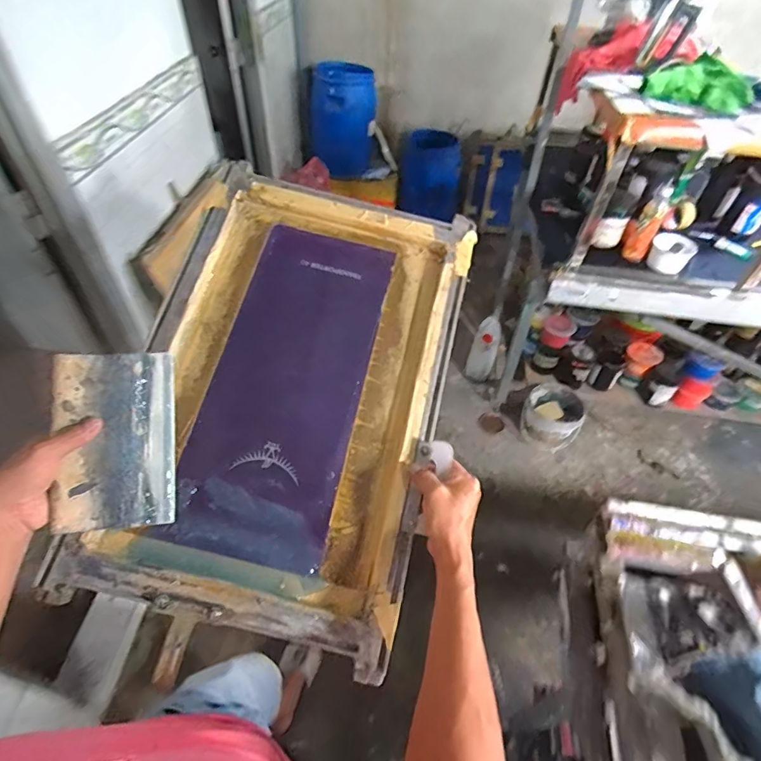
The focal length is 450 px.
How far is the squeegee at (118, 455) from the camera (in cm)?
48.2
